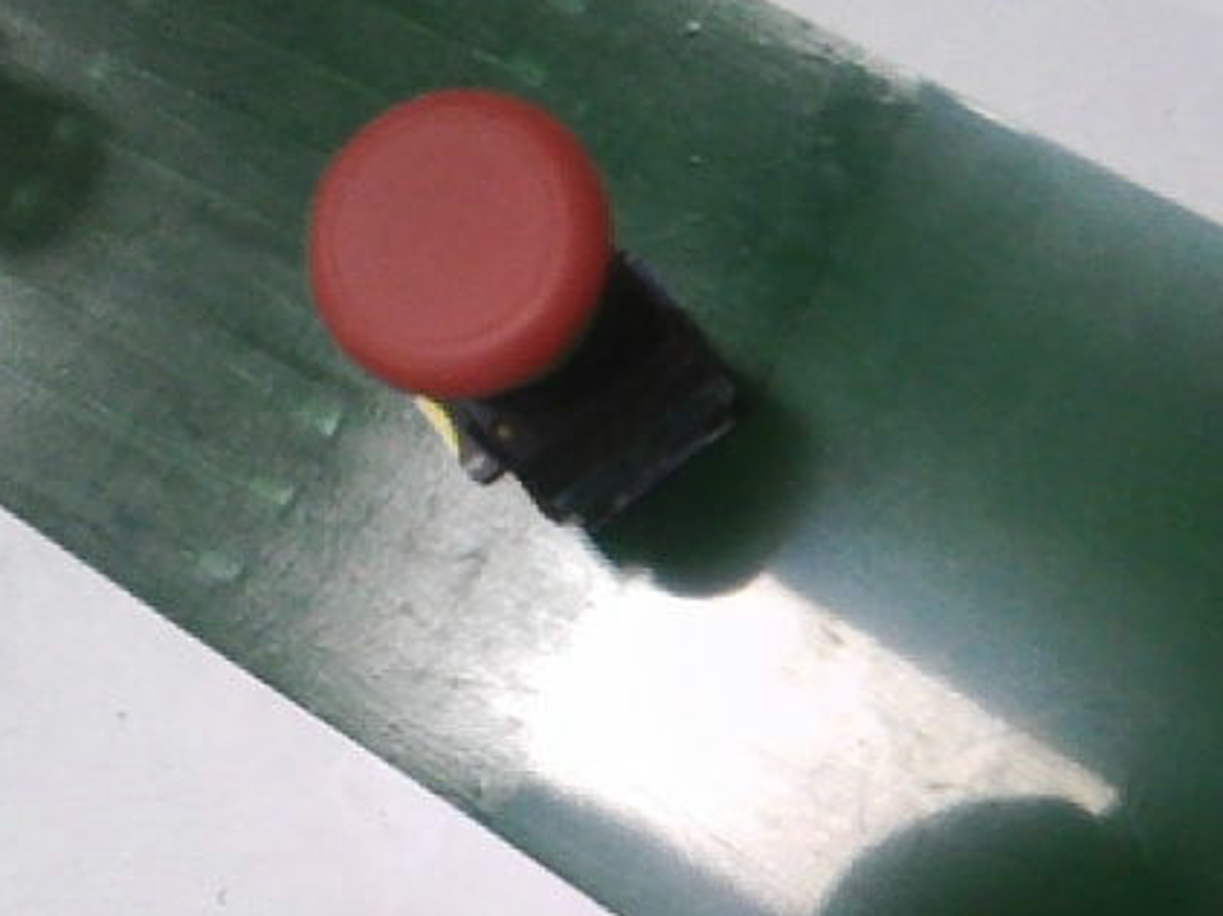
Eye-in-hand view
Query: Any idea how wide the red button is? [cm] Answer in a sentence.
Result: That'd be about 3.6 cm.
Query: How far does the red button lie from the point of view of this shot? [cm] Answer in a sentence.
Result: The red button sits about 17.0 cm away.
